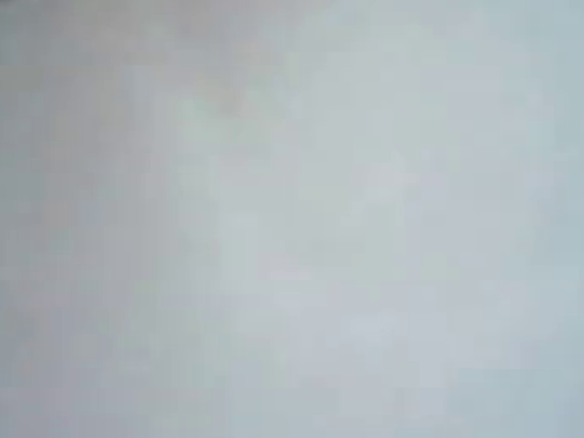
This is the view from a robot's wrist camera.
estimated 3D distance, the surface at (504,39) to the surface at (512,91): 1.0cm.
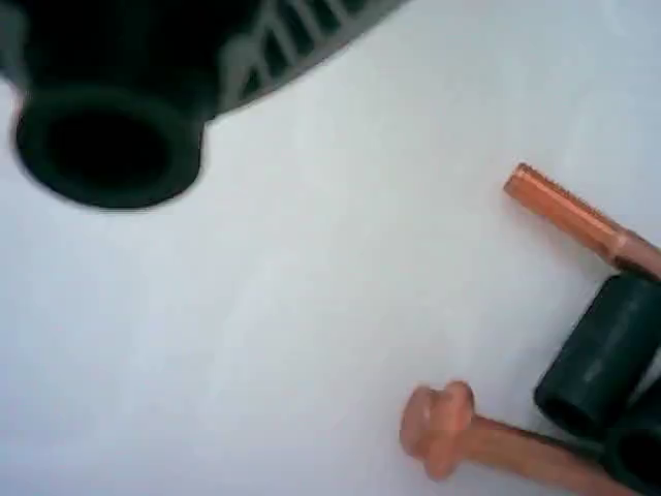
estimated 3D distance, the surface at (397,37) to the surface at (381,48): 0.8cm.
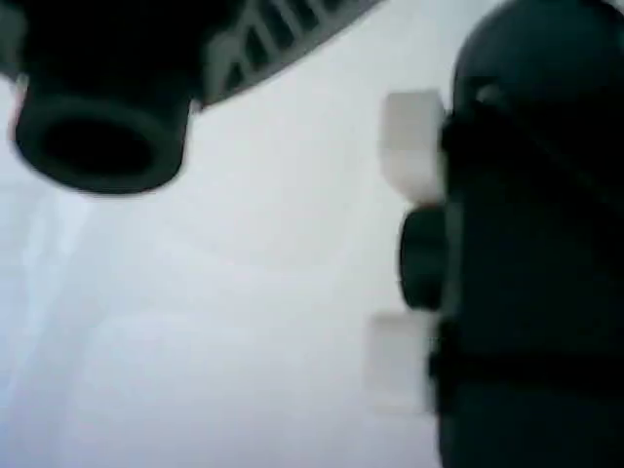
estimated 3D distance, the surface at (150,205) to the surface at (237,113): 7.3cm.
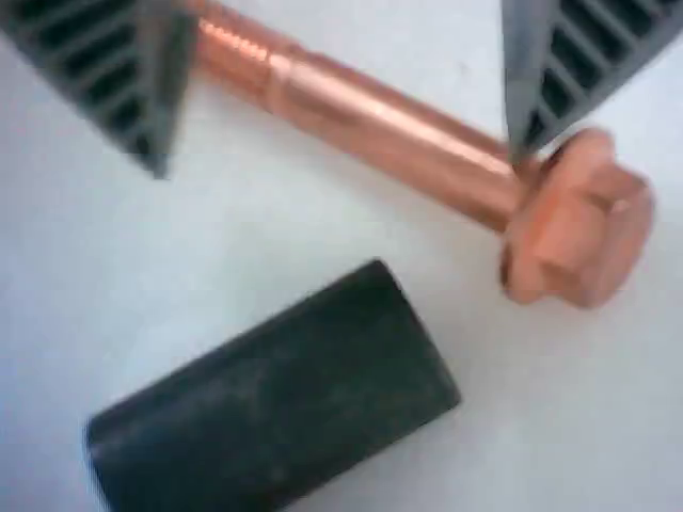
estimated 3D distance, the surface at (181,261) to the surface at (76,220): 2.9cm.
